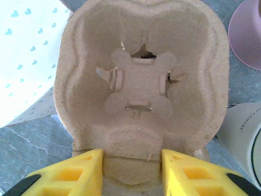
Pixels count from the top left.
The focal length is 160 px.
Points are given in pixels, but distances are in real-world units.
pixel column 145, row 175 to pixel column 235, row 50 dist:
208 mm
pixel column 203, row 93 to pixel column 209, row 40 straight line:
30 mm
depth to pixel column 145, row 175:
83 mm
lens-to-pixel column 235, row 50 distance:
209 mm
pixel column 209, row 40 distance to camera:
88 mm
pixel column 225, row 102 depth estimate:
83 mm
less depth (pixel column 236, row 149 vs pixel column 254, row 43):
pixel column 236, row 149
